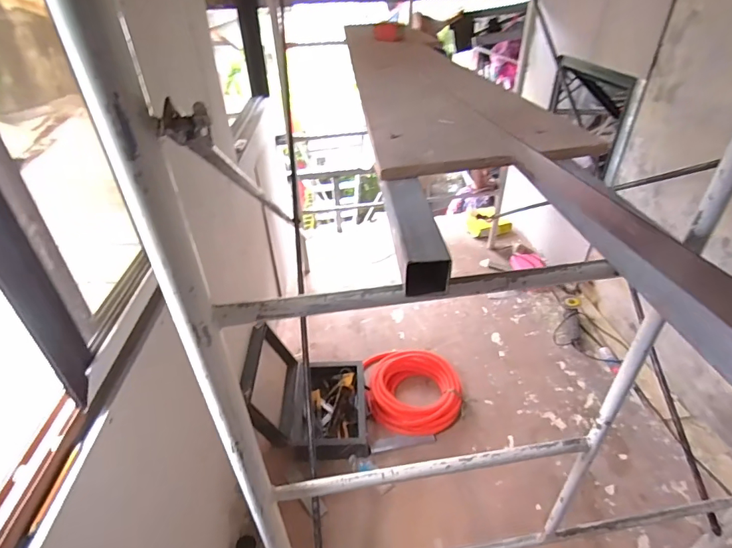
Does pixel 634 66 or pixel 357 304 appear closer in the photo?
pixel 357 304

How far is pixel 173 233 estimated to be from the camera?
0.410 metres

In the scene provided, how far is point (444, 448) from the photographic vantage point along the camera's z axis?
1766mm

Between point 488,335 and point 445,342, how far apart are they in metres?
0.232

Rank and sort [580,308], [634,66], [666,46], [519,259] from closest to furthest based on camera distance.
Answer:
[666,46] < [634,66] < [580,308] < [519,259]

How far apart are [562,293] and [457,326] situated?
0.740m

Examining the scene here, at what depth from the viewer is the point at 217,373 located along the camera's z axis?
52.0 cm

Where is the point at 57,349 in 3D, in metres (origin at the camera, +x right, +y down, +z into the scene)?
(-0.475, 0.117, 0.661)

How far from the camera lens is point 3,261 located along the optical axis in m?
0.558

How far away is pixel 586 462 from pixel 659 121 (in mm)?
1686

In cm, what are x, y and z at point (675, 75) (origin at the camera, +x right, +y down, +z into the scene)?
(123.2, -79.3, 171.2)

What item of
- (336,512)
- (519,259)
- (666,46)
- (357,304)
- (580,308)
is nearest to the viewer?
(357,304)

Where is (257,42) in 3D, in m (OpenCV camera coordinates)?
(-0.606, -1.296, 2.399)

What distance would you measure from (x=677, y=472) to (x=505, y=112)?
1.629 meters

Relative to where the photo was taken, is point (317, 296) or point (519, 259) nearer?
point (317, 296)

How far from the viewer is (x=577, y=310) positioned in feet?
7.865

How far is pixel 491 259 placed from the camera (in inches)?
111.47

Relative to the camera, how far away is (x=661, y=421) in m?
1.855

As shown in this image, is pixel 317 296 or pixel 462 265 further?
pixel 462 265

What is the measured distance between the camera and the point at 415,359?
79.90 inches

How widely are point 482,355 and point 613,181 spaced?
43.56 inches

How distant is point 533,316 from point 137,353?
2.084 meters

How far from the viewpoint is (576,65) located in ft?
8.098
